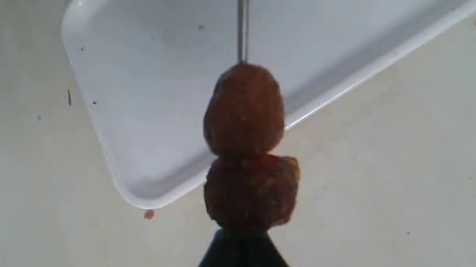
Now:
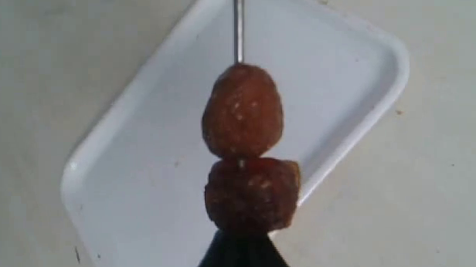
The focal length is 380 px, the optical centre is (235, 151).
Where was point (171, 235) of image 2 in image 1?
[179, 101]
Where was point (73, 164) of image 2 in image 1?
[79, 1]
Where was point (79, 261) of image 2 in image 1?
[71, 106]
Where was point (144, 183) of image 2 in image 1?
[158, 39]
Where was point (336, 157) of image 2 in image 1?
[390, 56]
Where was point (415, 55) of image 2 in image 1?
out of view
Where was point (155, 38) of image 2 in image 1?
out of view
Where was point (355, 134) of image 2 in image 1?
[420, 34]
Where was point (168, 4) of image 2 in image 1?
out of view
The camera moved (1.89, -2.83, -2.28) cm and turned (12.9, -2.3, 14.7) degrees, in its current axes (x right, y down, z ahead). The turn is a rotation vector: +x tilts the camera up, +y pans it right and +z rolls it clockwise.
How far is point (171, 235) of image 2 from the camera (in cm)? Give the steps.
Match in image 1: (179, 101)
Lens distortion: small
Without the rotation = (179, 101) rotated by (-12.9, 2.3, -14.7) degrees = (195, 200)
Disparity in y = 200 - 235 = -35 px
Pixels from centre = 200 - 151 = 49 px
Depth = (focal length * move down - pixels from centre * move ahead) / disparity = (380 * (-2.83) - 49 * (-2.28)) / (-35) = (-1075.4 - (-111.72)) / (-35) = -963.68 / (-35) = 27.5 cm
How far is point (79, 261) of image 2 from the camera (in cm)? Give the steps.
Match in image 1: (71, 106)
Lens distortion: small
Without the rotation = (71, 106) rotated by (-12.9, 2.3, -14.7) degrees = (92, 232)
Disparity in y = 232 - 261 = -29 px
Pixels from centre = 232 - 151 = 81 px
Depth = (focal length * move down - pixels from centre * move ahead) / disparity = (380 * (-2.83) - 81 * (-2.28)) / (-29) = (-1075.4 - (-184.68)) / (-29) = -890.72 / (-29) = 30.7 cm
